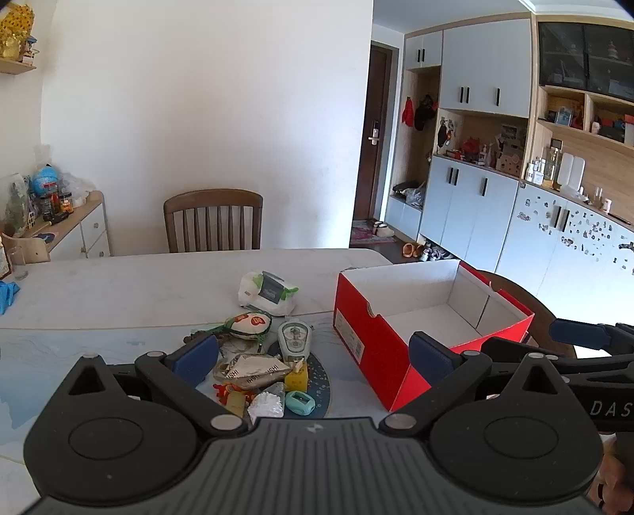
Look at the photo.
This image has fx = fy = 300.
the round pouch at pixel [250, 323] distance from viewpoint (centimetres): 44.5
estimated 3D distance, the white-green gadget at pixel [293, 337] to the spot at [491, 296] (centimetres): 36.8
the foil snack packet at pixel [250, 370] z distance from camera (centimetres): 34.2
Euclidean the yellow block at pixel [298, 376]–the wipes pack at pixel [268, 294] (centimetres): 20.5
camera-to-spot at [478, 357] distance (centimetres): 9.2
